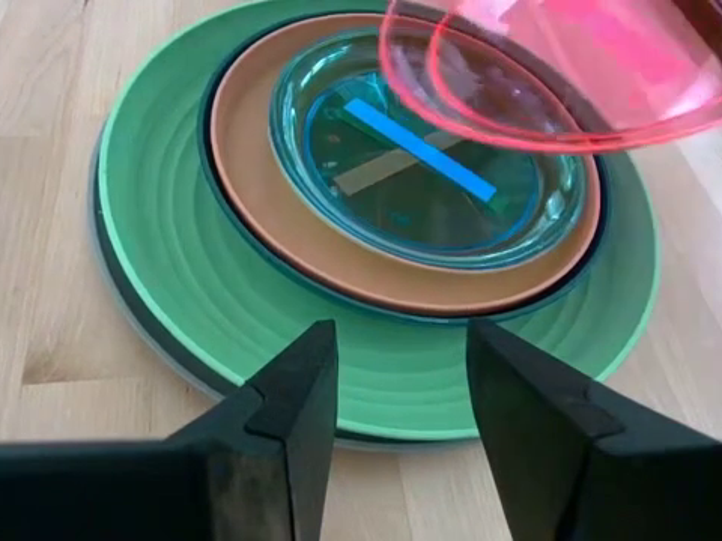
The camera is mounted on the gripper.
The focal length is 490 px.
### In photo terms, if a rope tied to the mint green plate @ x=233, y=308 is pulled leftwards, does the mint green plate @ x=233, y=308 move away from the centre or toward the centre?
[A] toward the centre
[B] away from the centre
B

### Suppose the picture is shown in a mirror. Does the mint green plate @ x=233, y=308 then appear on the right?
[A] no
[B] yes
B

